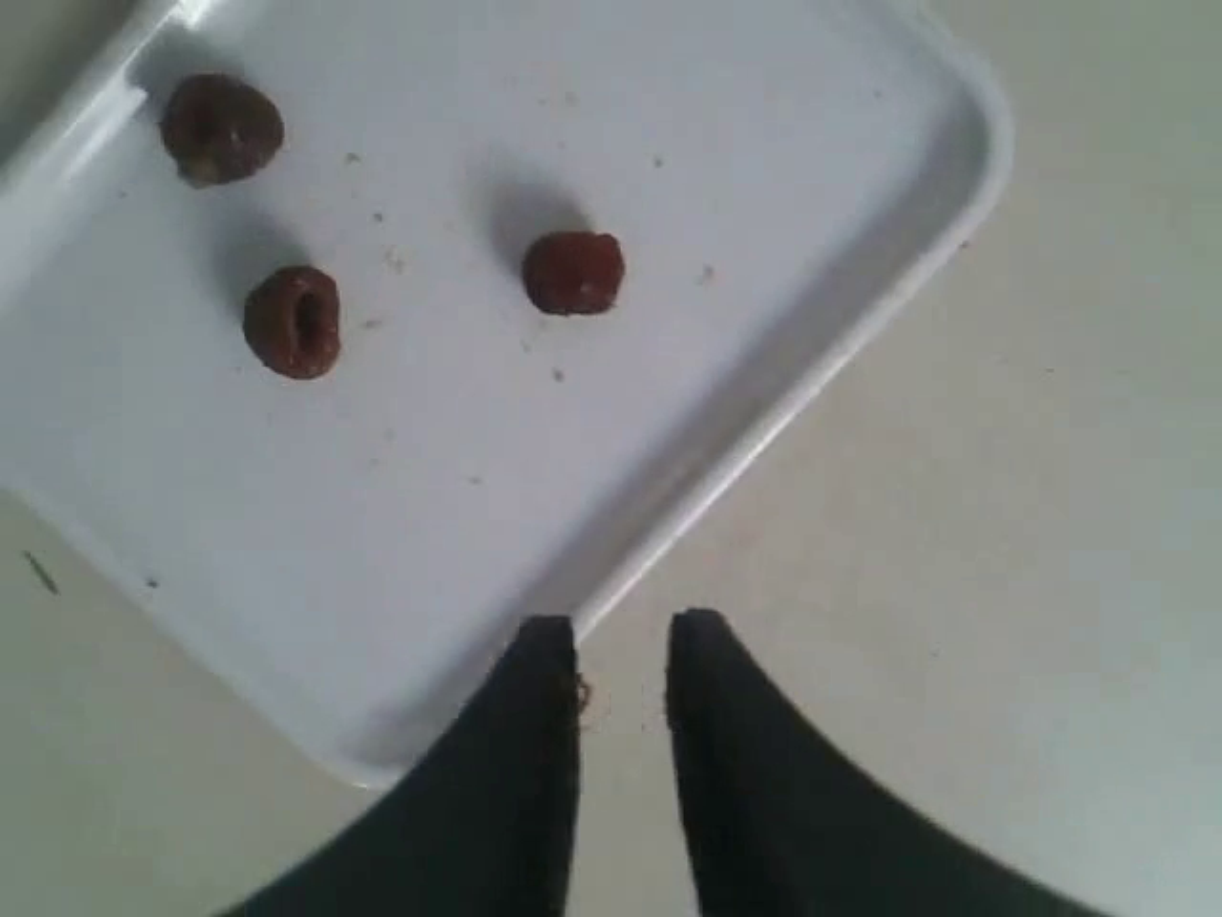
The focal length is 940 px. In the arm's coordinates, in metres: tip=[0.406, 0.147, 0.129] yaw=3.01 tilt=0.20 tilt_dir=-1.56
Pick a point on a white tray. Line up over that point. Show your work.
White tray: at (346, 535)
Spot straight below the gripper: (619, 460)
Gap right in the image ≈ -0.076 m
Gap up in the image ≈ -0.023 m
Image right, in the arm's axes = (cos(yaw), sin(yaw)) = (cos(3.01), sin(3.01)) = (-0.991, 0.131)
Image up, in the arm's axes = (-sin(yaw), cos(yaw)) = (-0.131, -0.991)
Move = gap right × image right + gap up × image up = -0.076 × (-0.991, 0.131) + (-0.023) × (-0.131, -0.991) = (0.078, 0.013) m
Goal = tip + move = (0.406, 0.147) + (0.078, 0.013) = (0.484, 0.160) m
Length of the move = √(0.078² + 0.013²) = 0.079 m
Lined up already (within 0.02 m)? 0.079 ≥ 0.02, so no
